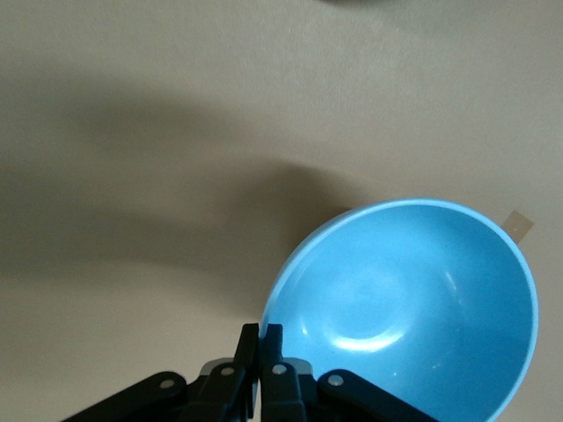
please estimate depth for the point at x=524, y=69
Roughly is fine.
Along the camera's viewing axis, the point at x=524, y=69 is 0.25 meters out.
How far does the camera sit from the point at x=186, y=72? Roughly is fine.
In camera coordinates, the point at x=186, y=72 has a depth of 0.22 meters.
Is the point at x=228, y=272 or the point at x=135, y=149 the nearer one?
Of the point at x=228, y=272 and the point at x=135, y=149, the shallower in depth is the point at x=135, y=149.
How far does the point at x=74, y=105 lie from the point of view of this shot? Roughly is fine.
The scene depth at the point at x=74, y=105 is 0.22 meters.
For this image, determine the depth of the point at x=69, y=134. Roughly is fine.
The distance from the camera to the point at x=69, y=134 is 0.22 meters.
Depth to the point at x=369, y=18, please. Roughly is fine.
The depth of the point at x=369, y=18 is 0.22 meters.
